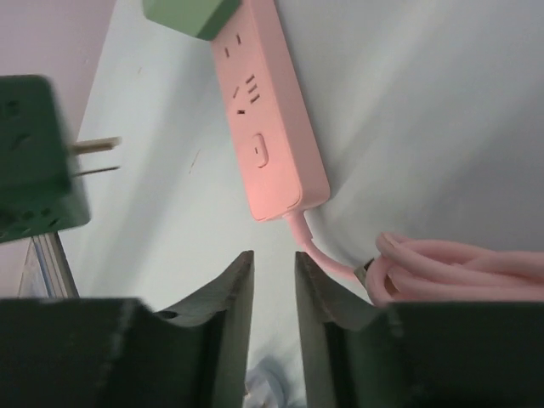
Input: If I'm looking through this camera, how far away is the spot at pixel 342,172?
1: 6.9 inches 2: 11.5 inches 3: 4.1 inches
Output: 1
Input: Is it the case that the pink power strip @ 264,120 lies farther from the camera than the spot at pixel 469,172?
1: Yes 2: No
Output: 1
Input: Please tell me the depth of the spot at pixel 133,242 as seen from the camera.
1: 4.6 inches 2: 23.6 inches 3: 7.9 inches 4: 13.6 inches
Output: 4
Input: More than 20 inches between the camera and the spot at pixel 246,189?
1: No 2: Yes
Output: 1
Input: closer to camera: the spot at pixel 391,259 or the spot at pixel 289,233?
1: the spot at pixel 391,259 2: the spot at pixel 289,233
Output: 1
